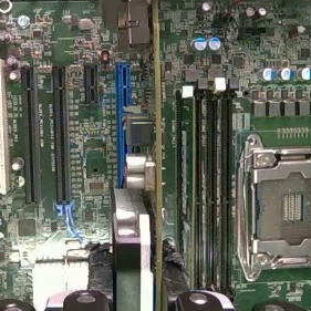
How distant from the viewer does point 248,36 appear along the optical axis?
0.29 m

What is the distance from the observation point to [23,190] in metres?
0.29

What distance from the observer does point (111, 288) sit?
0.418 ft

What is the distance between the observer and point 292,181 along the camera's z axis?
1.017 ft

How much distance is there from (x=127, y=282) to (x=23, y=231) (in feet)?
0.58

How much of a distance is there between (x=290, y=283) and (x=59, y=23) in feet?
0.79

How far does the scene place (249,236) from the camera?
12.25 inches

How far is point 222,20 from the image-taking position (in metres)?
0.29

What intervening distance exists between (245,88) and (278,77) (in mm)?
23

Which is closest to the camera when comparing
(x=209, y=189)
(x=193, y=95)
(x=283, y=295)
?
(x=193, y=95)

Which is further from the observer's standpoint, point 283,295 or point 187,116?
point 283,295

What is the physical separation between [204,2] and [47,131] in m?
0.13

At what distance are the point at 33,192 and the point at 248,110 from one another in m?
0.15

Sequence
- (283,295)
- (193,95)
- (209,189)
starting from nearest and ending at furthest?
(193,95)
(209,189)
(283,295)

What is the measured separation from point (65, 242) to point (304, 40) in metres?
0.21

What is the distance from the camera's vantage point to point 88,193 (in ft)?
0.96

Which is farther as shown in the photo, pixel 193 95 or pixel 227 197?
pixel 227 197

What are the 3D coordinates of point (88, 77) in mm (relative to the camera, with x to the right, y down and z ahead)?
(-44, -51, 280)

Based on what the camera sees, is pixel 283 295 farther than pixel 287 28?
Yes

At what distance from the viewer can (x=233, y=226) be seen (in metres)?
0.31

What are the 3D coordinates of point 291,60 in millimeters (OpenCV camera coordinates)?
(91, -65, 300)

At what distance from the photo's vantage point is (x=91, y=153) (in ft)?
0.95

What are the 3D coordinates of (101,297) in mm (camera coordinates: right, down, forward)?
(-14, 35, 110)
